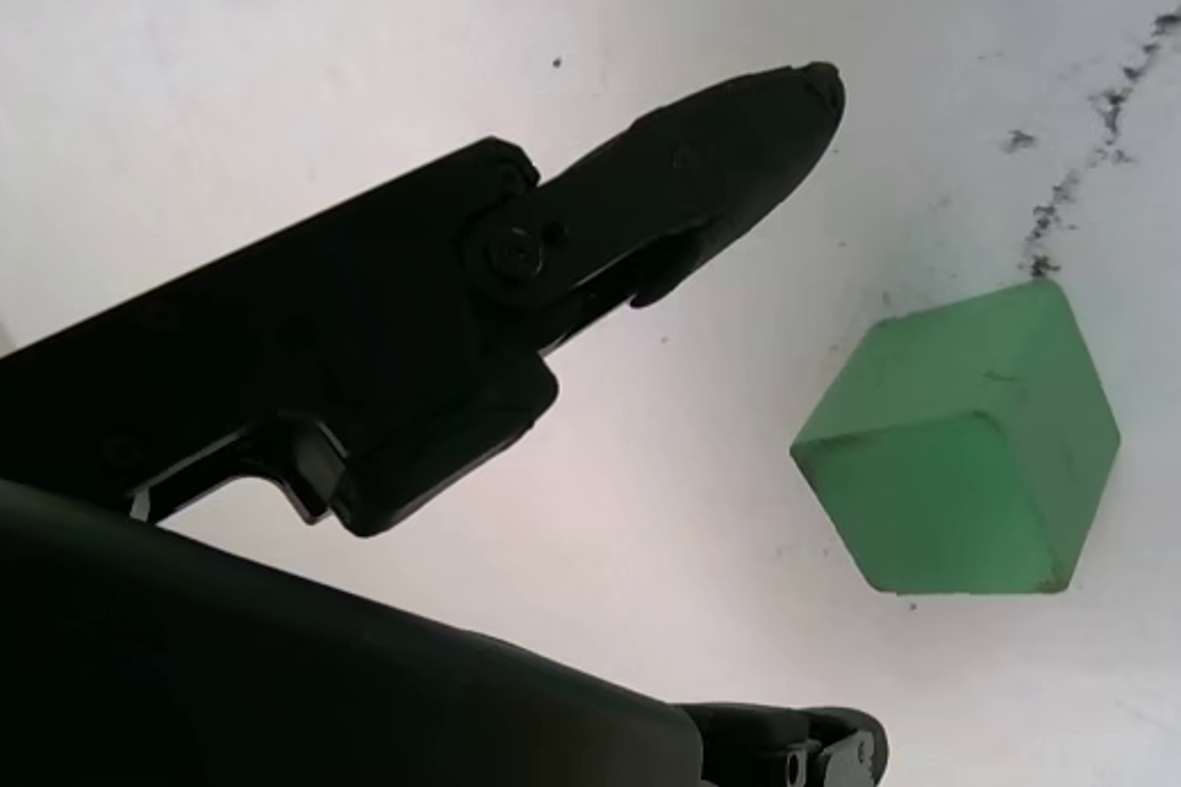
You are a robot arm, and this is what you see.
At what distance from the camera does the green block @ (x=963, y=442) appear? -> approx. 0.172 m
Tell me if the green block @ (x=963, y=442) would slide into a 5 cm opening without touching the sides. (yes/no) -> no
